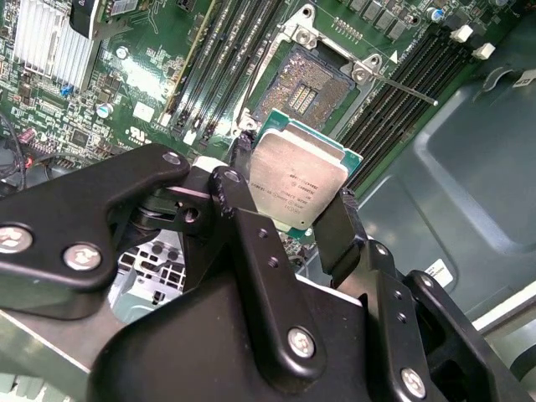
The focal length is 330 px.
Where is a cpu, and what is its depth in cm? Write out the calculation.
Location: (306, 163)
Edge pixels: (253, 151), (333, 196)
Apparent size = sqrt((333 - 253)^2 + (196 - 151)^2) = 92 px
Physical size ≈ 4.2 cm
Depth = focal length * physical size / apparent size = 330 * 4.2 / 92 = 15.1 cm
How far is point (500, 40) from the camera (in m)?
0.217
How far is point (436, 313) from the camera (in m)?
0.102
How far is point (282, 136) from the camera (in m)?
0.136
